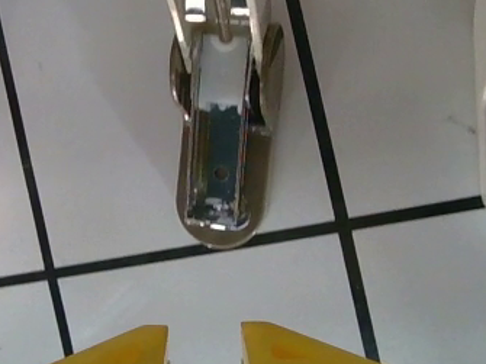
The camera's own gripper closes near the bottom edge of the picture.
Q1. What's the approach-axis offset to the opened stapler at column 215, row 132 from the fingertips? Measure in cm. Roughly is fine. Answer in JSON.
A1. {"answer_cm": 8}

